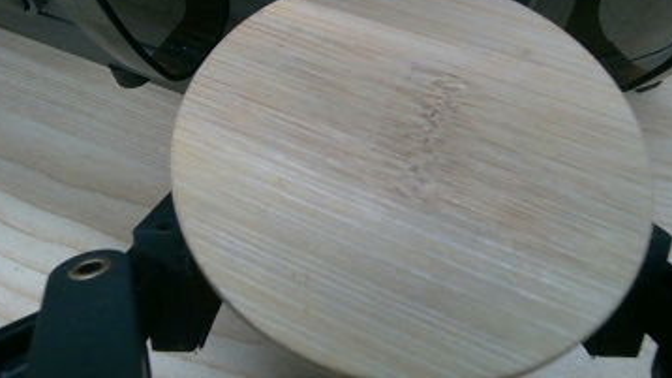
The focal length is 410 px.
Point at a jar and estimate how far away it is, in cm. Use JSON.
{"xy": [409, 173], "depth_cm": 6.5}
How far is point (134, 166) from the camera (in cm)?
16.0
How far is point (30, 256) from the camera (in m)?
0.141
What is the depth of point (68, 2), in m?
0.092
